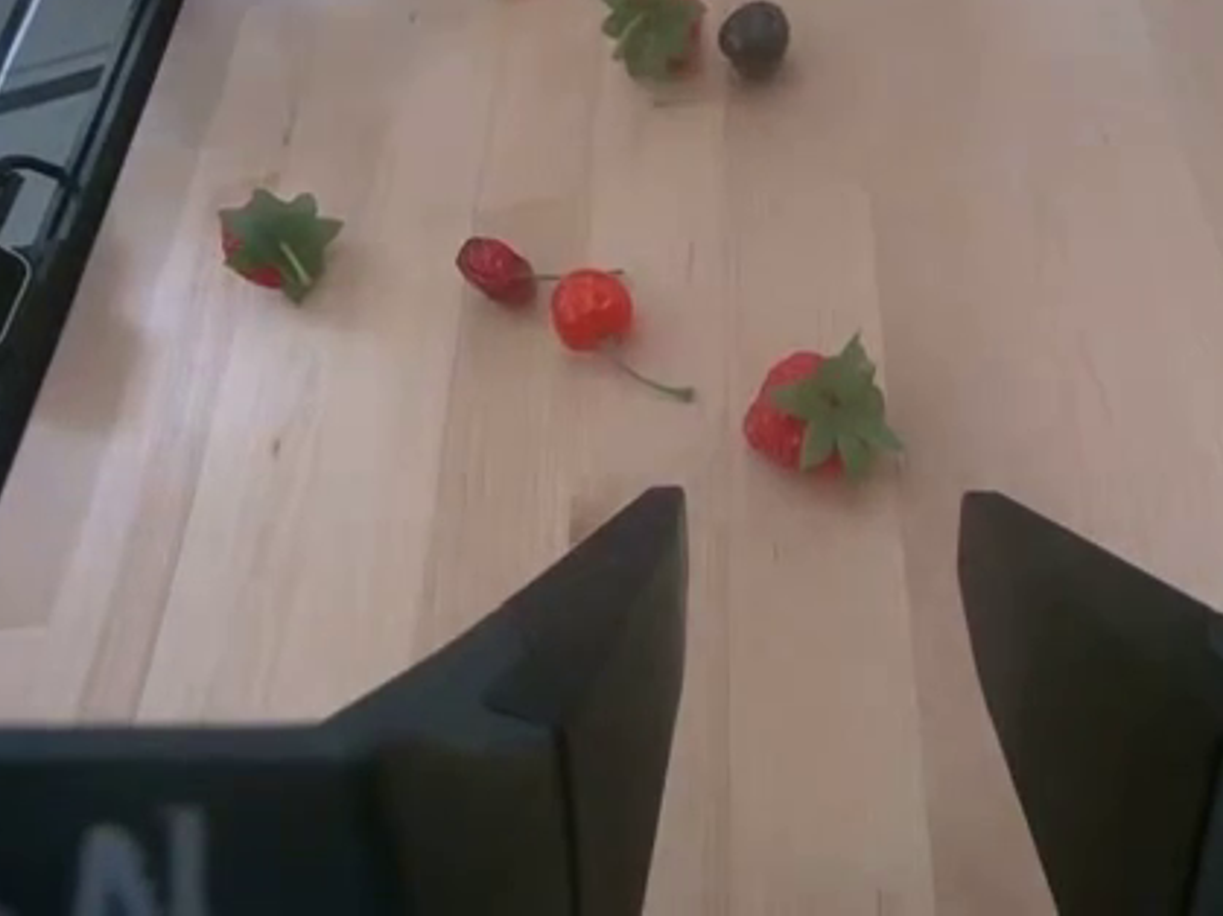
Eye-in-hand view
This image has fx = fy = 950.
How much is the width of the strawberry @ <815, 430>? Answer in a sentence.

The real width of the strawberry @ <815, 430> is roughly 1.5 in.

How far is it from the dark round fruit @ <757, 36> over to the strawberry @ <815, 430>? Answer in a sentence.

The segment joining the dark round fruit @ <757, 36> and the strawberry @ <815, 430> has a length of 5.9 in.

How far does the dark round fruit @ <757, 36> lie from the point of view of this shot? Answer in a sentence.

The range from the camera to the dark round fruit @ <757, 36> is 12.4 in.

